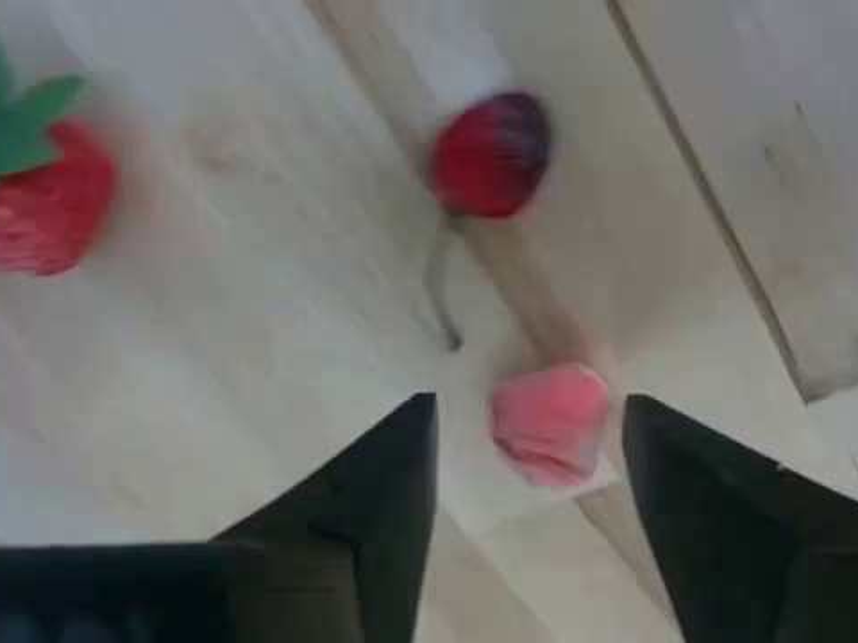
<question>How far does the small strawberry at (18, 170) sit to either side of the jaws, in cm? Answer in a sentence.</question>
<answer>I'd say 9.6cm left.</answer>
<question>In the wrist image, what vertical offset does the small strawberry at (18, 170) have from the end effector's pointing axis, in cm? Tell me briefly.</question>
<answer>Estimate: 4.5cm up.</answer>
